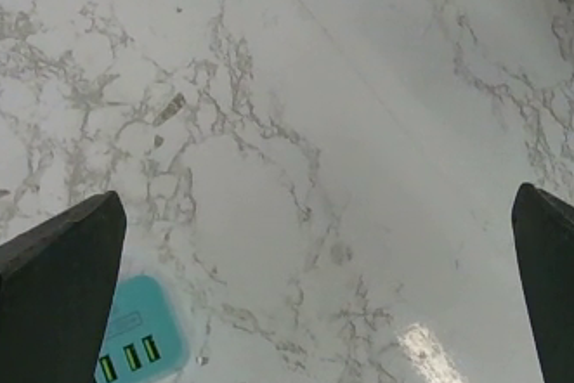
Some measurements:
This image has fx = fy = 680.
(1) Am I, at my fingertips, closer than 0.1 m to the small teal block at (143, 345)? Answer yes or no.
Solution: No.
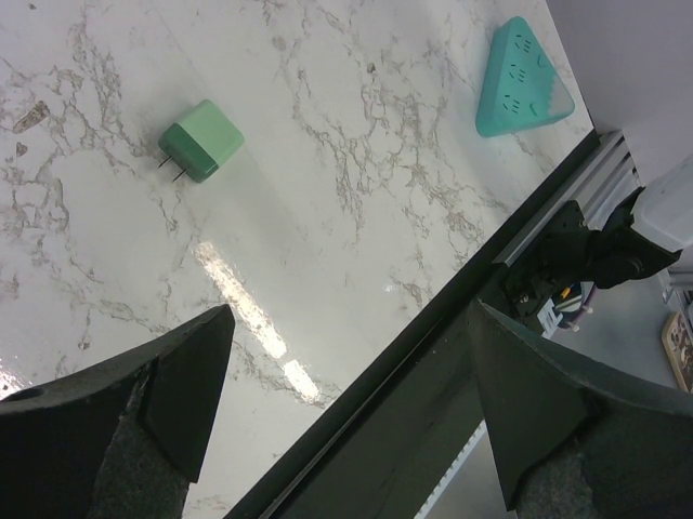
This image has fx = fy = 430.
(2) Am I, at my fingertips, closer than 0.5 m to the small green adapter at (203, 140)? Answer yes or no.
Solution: Yes.
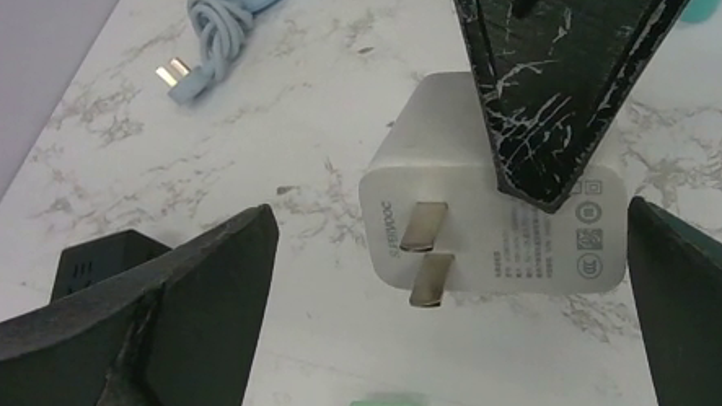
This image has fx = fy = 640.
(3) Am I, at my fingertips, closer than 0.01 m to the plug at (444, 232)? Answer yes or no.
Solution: No.
